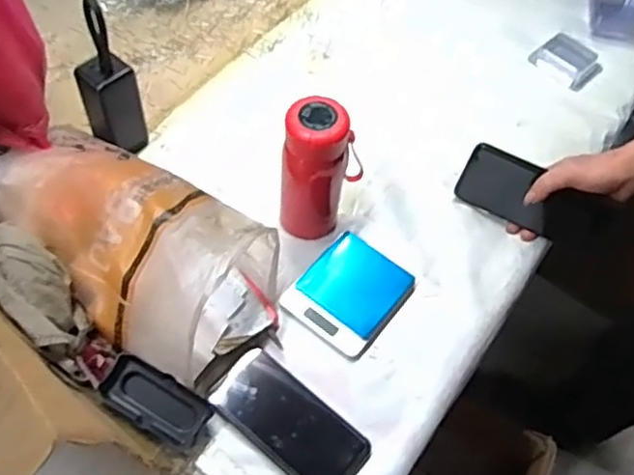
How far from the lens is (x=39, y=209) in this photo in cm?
68.0

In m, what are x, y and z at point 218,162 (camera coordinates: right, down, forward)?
(-0.129, -0.098, 0.857)

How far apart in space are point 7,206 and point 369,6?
24.68 inches

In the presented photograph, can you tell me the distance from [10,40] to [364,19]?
549 mm

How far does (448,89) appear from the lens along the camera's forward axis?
96.0cm

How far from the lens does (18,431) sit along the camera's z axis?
0.420 meters

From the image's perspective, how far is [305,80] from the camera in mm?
932

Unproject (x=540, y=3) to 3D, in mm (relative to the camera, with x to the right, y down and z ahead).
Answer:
(354, -371, 1044)

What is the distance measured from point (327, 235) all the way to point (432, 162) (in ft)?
0.597

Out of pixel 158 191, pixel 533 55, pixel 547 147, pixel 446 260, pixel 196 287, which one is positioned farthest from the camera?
pixel 533 55

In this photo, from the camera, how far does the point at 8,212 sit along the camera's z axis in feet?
2.254

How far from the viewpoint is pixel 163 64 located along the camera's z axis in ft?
3.033

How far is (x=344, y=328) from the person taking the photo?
714mm

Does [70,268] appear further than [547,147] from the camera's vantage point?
No

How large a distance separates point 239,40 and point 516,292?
20.97 inches

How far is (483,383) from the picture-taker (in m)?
1.315

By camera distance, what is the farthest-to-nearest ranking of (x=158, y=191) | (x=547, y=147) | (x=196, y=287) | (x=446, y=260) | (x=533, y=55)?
(x=533, y=55) → (x=547, y=147) → (x=446, y=260) → (x=158, y=191) → (x=196, y=287)

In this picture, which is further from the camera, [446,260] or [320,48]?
[320,48]

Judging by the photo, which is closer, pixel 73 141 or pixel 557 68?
pixel 73 141

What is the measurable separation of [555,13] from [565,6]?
2.8 cm

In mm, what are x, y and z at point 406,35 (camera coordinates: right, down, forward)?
(137, -310, 1005)

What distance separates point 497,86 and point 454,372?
1.509ft

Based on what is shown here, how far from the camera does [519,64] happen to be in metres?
0.983
